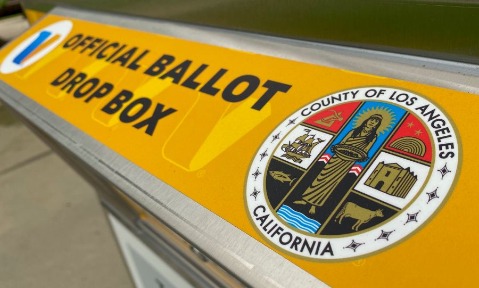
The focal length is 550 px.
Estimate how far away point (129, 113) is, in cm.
51.0
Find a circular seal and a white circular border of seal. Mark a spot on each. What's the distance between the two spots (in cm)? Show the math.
Circular seal: at (353, 173), depth ≈ 37.5 cm
White circular border of seal: at (372, 235), depth ≈ 34.3 cm
Gap in the image plane ≈ 3.7 cm
Depth gap = 37.5 - 34.3 = 3.2 cm
Straight-line distance = sqrt(gap in the image plane^2 + depth gap^2) = sqrt(3.7^2 + 3.2^2) = 4.9 cm
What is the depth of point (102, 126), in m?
0.511
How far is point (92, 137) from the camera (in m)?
0.504
